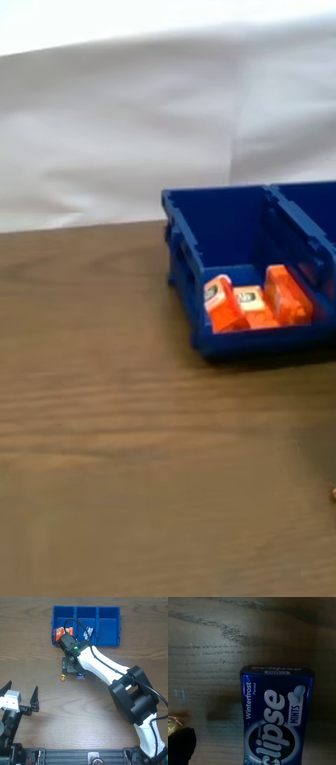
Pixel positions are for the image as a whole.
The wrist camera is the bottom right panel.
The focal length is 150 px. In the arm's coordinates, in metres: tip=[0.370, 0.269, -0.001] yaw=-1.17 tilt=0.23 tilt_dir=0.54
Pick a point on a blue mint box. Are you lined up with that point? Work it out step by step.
Blue mint box: pixel (277, 713)
Where the gripper would land: (268, 729)
Error right in the image ≈ 0.005 m
Error up in the image ≈ 0.019 m
Image right, in the arm's axes = (cos(yaw), sin(yaw)) = (cos(-1.17), sin(-1.17)) = (0.390, -0.921)
Image up, in the arm's axes = (-sin(yaw), cos(yaw)) = (0.921, 0.390)
Move = error right × image right + error up × image up = 0.005 × (0.390, -0.921) + 0.019 × (0.921, 0.390) = (0.019, 0.003) m
New position = tip + move = (0.370, 0.269) + (0.019, 0.003) = (0.389, 0.272) m
Distance to move = √(0.019² + 0.003²) = 0.019 m
Lined up (within 0.02 m)? 0.019 < 0.02, so yes
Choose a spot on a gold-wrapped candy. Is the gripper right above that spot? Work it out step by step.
Gold-wrapped candy: pixel (170, 725)
Where the gripper would land: (268, 729)
Error right in the image ≈ -0.070 m
Error up in the image ≈ -0.004 m
Image right, in the arm's axes = (cos(yaw), sin(yaw)) = (cos(-1.17), sin(-1.17)) = (0.390, -0.921)
Image up, in the arm's axes = (-sin(yaw), cos(yaw)) = (0.921, 0.390)
Move = error right × image right + error up × image up = -0.070 × (0.390, -0.921) + (-0.004) × (0.921, 0.390) = (-0.031, 0.063) m
New position = tip + move = (0.370, 0.269) + (-0.031, 0.063) = (0.339, 0.332) m
Distance to move = √((-0.031)² + 0.063²) = 0.070 m
Lined up (within 0.02 m)? 0.070 ≥ 0.02, so no
